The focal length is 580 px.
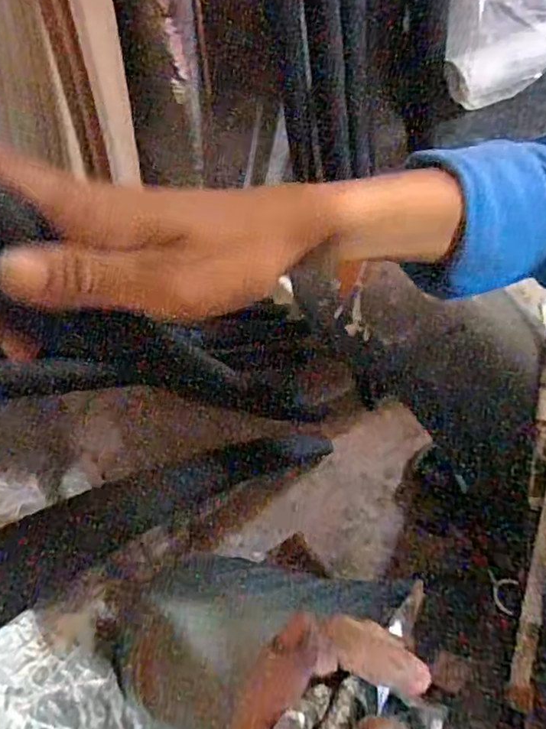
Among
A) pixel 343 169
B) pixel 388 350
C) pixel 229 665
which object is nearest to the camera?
pixel 229 665

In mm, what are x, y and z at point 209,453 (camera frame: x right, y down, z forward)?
(-58, 70, 534)

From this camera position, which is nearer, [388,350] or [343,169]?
[388,350]

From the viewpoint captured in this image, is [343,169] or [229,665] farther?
[343,169]

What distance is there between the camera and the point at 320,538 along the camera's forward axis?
79.2 centimetres

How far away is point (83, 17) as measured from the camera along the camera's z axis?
46.9cm

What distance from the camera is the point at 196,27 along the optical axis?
470mm

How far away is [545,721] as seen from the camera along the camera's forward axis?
1.464ft

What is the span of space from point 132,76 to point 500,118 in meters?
0.376

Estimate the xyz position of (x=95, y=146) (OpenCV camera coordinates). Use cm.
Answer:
(-20.0, -24.8, 60.6)

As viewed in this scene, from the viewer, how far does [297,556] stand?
0.724 m

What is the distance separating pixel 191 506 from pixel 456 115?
45.0 centimetres

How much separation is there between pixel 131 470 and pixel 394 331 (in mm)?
256

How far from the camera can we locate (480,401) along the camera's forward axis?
516 millimetres

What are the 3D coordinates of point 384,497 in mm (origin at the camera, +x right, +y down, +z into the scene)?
(140, 159, 817)

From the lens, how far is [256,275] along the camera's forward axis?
220 mm

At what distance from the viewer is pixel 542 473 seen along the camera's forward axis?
1.616 ft

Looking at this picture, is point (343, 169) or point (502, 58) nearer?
point (502, 58)

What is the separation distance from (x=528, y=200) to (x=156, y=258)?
0.210 m

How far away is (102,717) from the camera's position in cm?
40.6

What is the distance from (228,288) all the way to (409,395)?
354 millimetres

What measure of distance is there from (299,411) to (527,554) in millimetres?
204

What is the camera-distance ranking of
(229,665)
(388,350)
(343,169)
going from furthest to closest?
(343,169) → (388,350) → (229,665)
